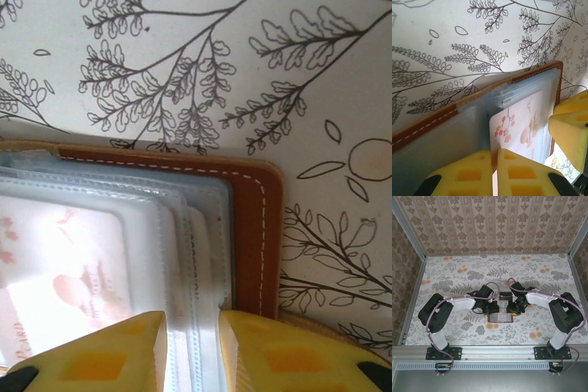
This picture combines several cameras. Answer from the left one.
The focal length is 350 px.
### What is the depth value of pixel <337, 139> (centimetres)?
Close to 6.7 cm.

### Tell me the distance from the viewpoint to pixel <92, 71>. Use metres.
Somewhere near 0.080 m.

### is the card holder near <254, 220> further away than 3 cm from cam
Yes

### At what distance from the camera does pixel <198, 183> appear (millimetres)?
I'd say 77 mm.

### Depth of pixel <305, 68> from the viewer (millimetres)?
The camera is 63 mm from pixel <305, 68>.

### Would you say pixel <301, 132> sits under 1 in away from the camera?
No

